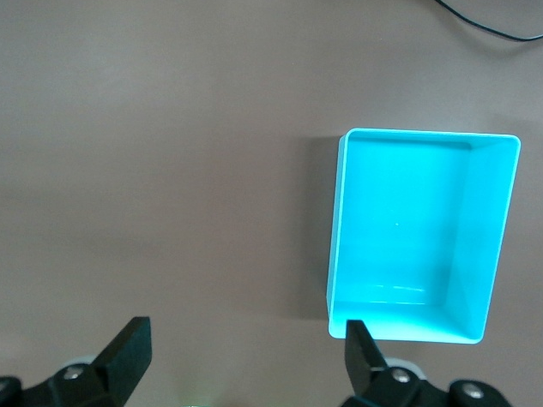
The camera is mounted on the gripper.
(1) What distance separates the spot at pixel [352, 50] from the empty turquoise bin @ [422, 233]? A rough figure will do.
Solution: Approximately 332 millimeters.
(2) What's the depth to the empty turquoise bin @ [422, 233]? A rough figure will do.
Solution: Approximately 584 millimeters.
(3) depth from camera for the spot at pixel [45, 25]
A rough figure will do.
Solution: Approximately 532 millimeters.
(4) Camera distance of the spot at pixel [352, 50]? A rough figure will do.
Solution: Approximately 529 millimeters.
